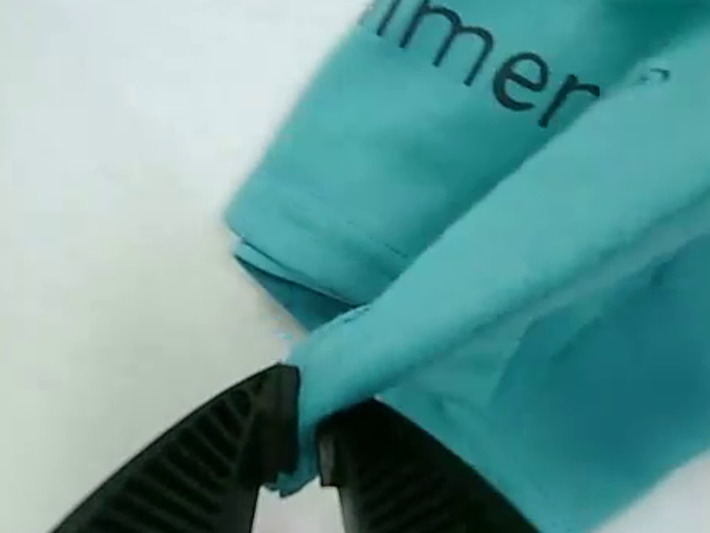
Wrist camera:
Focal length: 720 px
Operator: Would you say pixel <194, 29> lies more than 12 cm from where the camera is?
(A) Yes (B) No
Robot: A
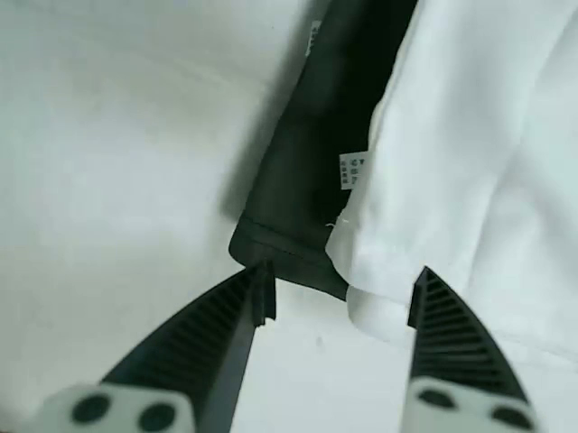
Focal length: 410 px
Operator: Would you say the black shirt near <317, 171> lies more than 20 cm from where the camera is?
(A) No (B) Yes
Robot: A
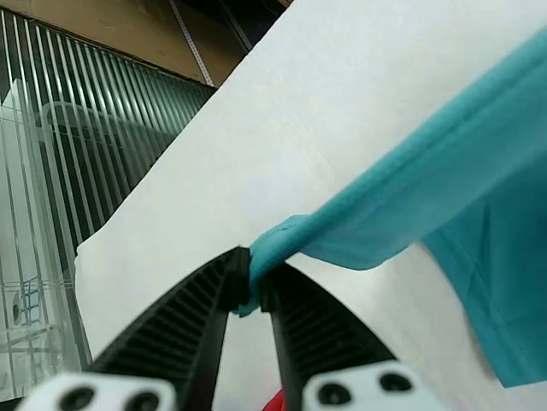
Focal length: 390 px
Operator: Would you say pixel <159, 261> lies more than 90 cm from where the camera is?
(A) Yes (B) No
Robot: B
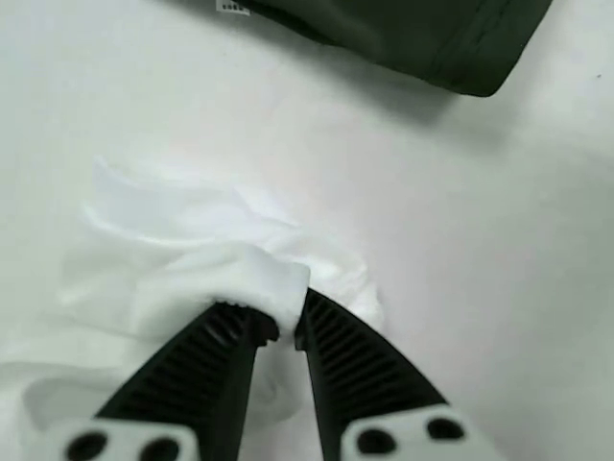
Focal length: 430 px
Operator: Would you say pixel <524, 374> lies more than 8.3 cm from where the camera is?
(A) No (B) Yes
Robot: B
